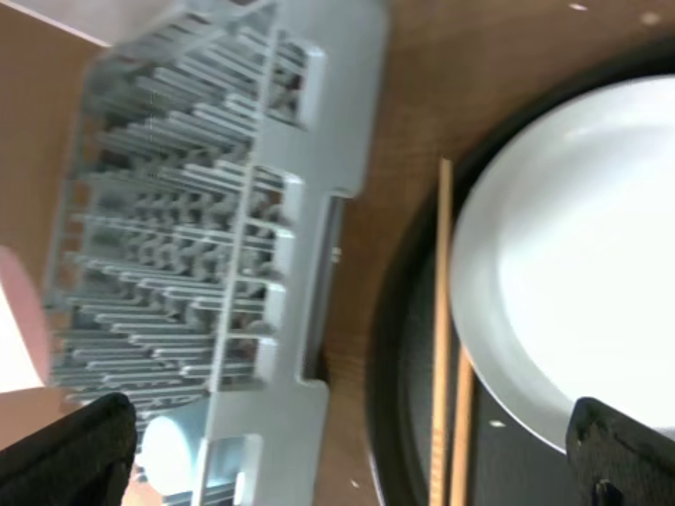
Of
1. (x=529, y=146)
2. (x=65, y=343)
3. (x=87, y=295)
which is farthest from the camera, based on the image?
(x=87, y=295)

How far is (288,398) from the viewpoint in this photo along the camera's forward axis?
0.345m

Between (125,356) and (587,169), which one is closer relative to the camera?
(587,169)

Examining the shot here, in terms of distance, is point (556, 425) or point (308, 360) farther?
point (308, 360)

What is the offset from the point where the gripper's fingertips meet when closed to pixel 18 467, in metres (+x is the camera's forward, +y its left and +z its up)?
(-0.030, 0.047, 0.004)

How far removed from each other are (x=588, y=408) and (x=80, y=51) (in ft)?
3.151

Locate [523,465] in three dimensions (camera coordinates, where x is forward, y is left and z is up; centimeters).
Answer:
(25.2, -10.5, -12.0)

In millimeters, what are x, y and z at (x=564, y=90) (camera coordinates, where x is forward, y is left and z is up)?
(249, -127, 90)

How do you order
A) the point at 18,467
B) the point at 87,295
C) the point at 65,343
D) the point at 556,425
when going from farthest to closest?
the point at 87,295 → the point at 65,343 → the point at 556,425 → the point at 18,467

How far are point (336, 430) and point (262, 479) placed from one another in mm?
65

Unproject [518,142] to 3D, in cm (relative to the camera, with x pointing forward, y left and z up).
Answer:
(25.8, -10.3, 6.3)

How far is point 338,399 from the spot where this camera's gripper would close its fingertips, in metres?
0.281

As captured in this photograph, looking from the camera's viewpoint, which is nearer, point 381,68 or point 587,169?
point 587,169

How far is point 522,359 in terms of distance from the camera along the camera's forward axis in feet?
0.844

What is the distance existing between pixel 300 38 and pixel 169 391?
0.384 meters

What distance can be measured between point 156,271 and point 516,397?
45.8 cm

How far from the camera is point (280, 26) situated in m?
0.313

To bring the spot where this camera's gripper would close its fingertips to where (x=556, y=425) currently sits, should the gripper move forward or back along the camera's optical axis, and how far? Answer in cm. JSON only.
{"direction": "forward", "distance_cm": 13.7}

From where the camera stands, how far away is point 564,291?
24.9 cm

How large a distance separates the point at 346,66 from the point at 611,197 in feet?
0.704

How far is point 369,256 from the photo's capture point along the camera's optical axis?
14.22 inches

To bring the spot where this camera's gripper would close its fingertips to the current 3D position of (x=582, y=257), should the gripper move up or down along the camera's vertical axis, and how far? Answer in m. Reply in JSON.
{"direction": "up", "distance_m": 0.032}

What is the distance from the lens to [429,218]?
306 mm

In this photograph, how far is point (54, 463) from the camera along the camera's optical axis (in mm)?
71

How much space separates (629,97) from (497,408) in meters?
0.183

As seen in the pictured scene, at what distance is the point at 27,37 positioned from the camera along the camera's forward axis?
0.756m

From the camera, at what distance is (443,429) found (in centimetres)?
28.0
